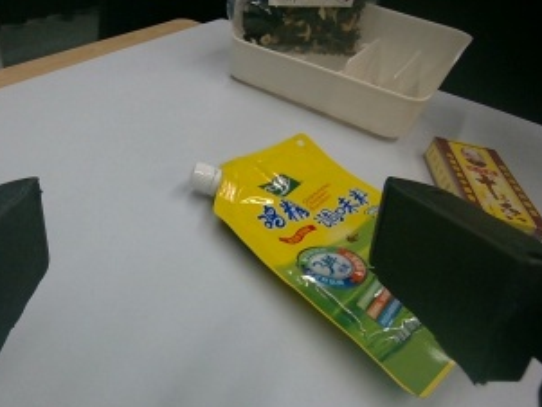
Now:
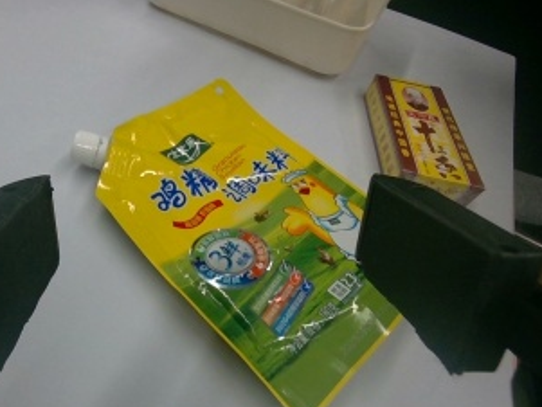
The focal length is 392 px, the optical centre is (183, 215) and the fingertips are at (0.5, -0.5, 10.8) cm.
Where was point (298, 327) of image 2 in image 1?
[400, 321]
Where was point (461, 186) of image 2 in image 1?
[528, 227]
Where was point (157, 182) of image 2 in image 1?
[260, 207]
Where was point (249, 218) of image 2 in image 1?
[342, 239]
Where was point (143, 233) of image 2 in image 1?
[256, 243]
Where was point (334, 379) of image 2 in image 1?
[439, 365]
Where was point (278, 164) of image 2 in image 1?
[360, 200]
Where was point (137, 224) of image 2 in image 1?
[250, 236]
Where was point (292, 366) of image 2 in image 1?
[398, 353]
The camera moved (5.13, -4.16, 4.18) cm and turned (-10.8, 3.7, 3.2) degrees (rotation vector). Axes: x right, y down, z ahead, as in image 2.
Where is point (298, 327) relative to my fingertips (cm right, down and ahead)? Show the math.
In image 1: (400, 321)
Lens distortion: small
Corrected for the turn = (400, 321) rotated by (10.8, -3.7, -3.2) degrees = (366, 232)
Disparity in y = 232 - 327 = -95 px
Pixels from centre = 232 - 215 = 17 px
Depth = (focal length · move down - pixels from centre · move ahead) / disparity = (392 · (-4.16) - 17 · 4.18) / (-95) = (-1630.72 - 71.06) / (-95) = -1701.78 / (-95) = 17.9 cm
Right of the camera = (x - centre x) · depth / focal length = (298 - 183) · 17.9 / 392 = 5.3 cm
Down from the camera = (y - centre y) · depth / focal length = (327 - 215) · 17.9 / 392 = 5.1 cm
From the fingertips = (right, down, depth) - fingertips = (5.3, 5.1, 17.9) - (0.5, -0.5, 10.8) = (4.8, 5.6, 7.1) cm
If I closed now, would that point be between the fingertips? no
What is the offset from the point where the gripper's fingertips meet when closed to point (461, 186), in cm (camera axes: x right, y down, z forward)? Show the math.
In image 1: (528, 227)
Lens distortion: small
Corrected for the turn = (528, 227) rotated by (10.8, -3.7, -3.2) degrees = (489, 136)
Disparity in y = 136 - 186 = -50 px
Pixels from centre = 136 - 215 = -79 px
Depth = (focal length · move down - pixels from centre · move ahead) / disparity = (392 · (-4.16) - (-79) · 4.18) / (-50) = (-1630.72 - (-330.22)) / (-50) = -1300.5 / (-50) = 26.0 cm
Right of the camera ≈ 18.6 cm
Down from the camera ≈ -1.9 cm
From the fingertips = (right, down, depth) - fingertips = (18.6, -1.9, 26.0) - (0.5, -0.5, 10.8) = (18.1, -1.4, 15.2) cm
If I closed now, would that point be between the fingertips? no
